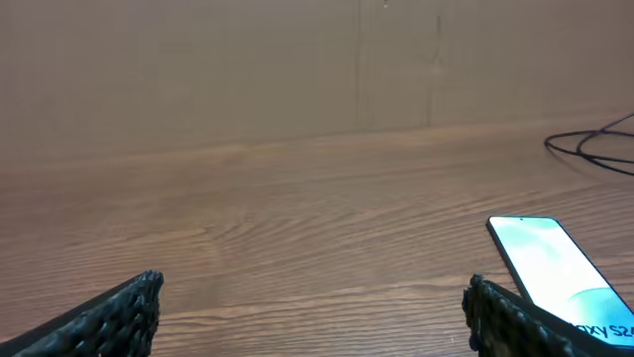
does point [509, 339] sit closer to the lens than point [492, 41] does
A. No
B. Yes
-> B. Yes
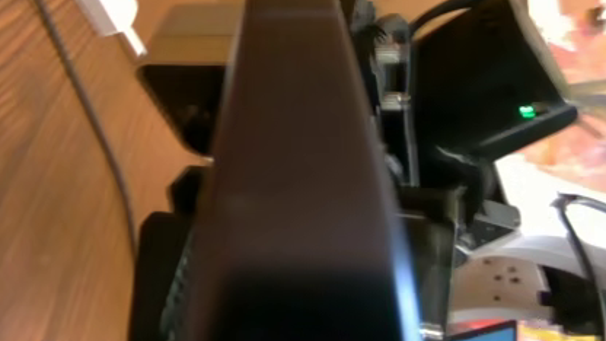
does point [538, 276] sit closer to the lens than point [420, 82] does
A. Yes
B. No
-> B. No
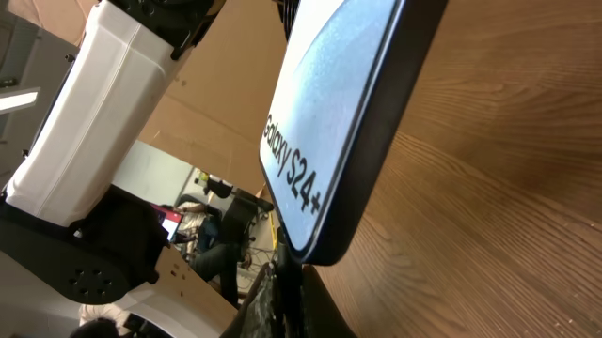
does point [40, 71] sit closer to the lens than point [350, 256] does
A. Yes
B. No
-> B. No
